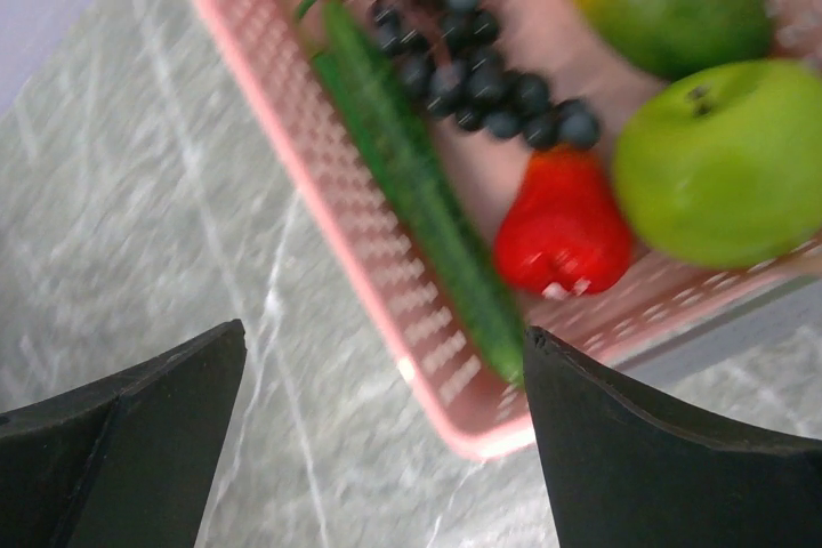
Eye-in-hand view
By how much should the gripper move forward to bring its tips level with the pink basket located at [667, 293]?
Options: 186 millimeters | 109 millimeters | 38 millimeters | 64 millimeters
64 millimeters
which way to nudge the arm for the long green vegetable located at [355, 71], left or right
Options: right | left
left
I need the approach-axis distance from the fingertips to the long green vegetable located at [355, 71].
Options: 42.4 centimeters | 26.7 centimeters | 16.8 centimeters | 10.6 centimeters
16.8 centimeters
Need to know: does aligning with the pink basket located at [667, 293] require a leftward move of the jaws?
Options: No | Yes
No
